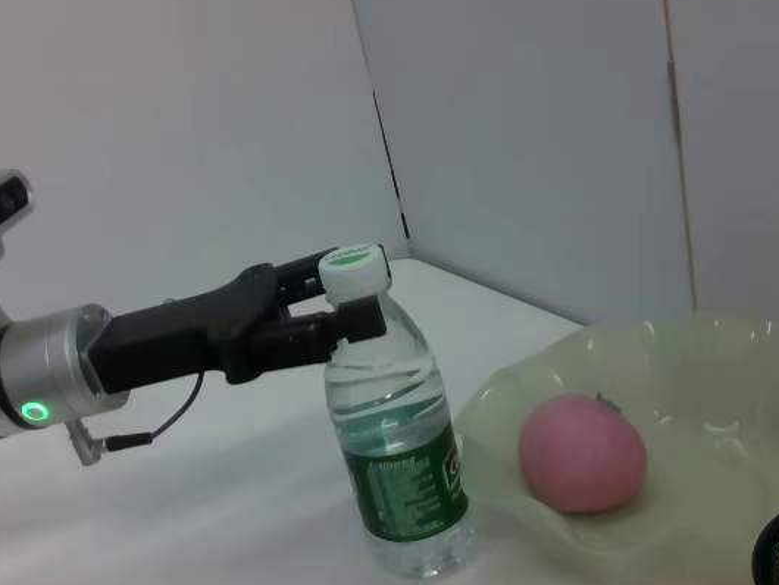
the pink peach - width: 0.065 m
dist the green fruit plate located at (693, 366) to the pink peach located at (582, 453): 0.114 m
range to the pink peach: 0.461 m
